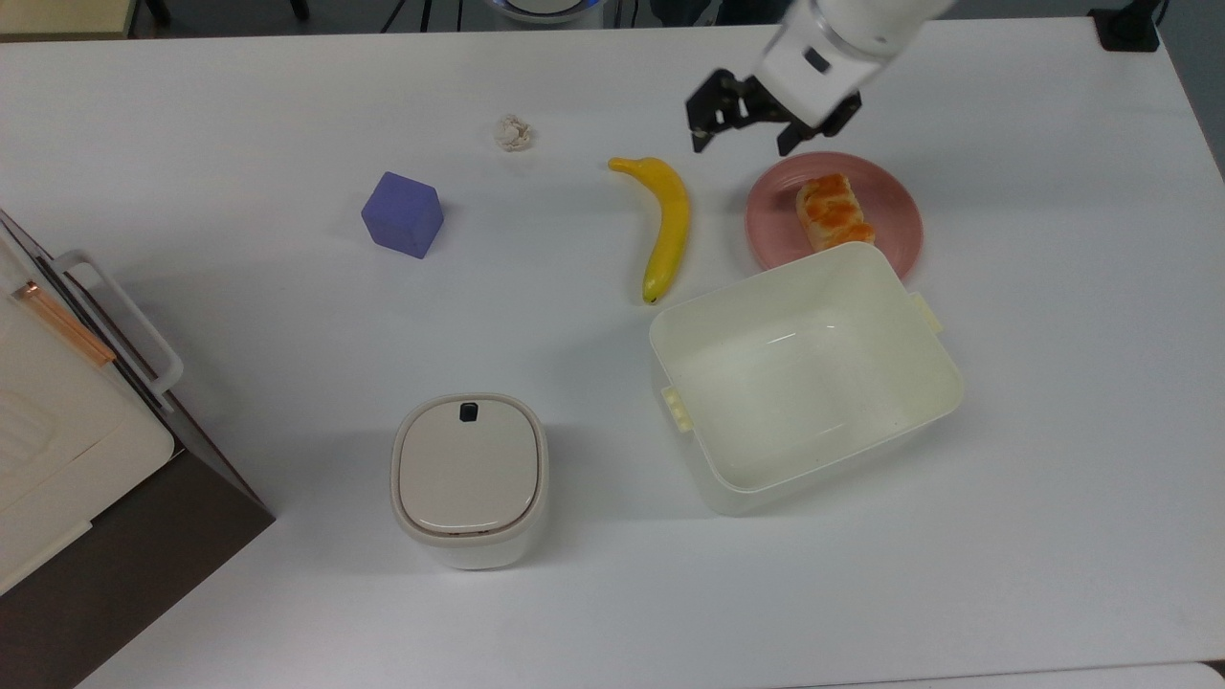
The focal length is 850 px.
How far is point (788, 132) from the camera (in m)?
0.826
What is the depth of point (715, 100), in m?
0.723
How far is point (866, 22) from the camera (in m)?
0.598
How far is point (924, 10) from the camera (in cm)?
57.5
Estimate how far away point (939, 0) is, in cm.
56.6
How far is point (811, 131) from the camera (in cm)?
79.4
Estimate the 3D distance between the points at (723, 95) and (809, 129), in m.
0.109
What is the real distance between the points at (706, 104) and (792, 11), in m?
0.119
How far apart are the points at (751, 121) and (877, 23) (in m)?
0.171
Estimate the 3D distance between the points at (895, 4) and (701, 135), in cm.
24.6
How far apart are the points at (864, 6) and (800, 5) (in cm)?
5.6
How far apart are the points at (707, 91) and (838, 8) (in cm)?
15.6
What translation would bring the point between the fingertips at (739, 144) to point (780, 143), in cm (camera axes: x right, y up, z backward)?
4.2, 0.4, -1.1
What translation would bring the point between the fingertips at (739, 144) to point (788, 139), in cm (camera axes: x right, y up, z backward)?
4.7, 0.4, 0.5
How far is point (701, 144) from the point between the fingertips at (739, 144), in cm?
5.1
